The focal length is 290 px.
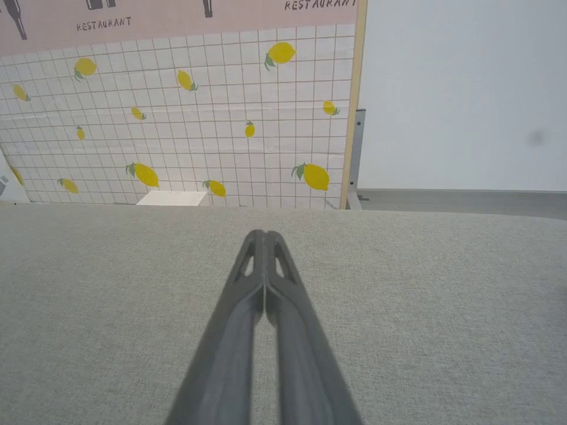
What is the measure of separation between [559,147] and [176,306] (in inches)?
51.05

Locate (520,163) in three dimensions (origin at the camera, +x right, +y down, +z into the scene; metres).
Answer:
(0.808, -0.169, 1.055)

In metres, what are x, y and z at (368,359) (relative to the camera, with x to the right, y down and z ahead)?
(0.064, 0.112, 0.228)

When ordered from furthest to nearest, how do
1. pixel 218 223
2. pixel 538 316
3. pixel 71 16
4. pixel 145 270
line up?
1. pixel 71 16
2. pixel 218 223
3. pixel 145 270
4. pixel 538 316

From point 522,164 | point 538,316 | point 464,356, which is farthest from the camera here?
point 522,164

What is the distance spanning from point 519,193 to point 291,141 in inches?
33.92

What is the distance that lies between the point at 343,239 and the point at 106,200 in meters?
1.00

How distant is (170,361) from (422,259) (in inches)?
10.73

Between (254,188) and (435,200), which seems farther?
(435,200)

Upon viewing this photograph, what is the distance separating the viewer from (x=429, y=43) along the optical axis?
896mm

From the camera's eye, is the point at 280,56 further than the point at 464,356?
Yes

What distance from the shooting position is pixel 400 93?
97.0cm

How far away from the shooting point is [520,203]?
1.09m

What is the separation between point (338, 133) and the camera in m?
0.86

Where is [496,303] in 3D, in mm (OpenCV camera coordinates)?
(191, 82, 277)

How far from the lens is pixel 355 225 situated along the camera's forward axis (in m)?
0.40

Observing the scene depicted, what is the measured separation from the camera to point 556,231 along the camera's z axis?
389 millimetres

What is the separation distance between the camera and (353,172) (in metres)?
1.08

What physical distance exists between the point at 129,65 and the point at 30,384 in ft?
2.84

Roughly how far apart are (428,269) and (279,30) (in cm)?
69.7

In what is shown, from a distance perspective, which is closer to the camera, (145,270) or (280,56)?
(145,270)

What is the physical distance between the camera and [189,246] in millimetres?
354

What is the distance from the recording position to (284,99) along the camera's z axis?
0.83m
